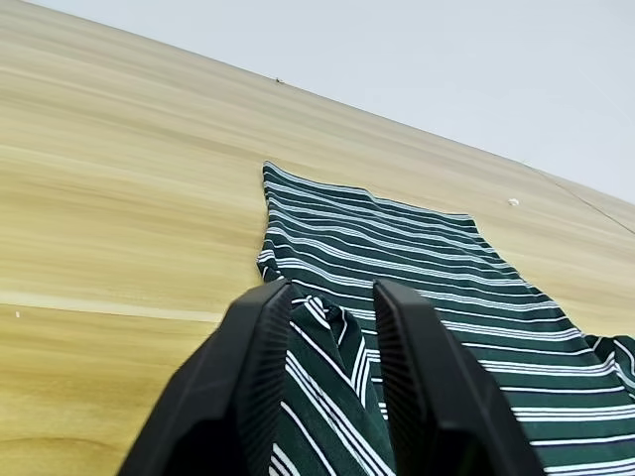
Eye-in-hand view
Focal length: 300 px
the spot at pixel (422, 254) depth value (meters): 0.313
the spot at pixel (311, 405) observed depth (meters): 0.147
the spot at pixel (279, 131) depth (from camera) (meters): 0.446
the spot at pixel (444, 354) vs the spot at pixel (539, 344) nearer: spot at pixel (444, 354)
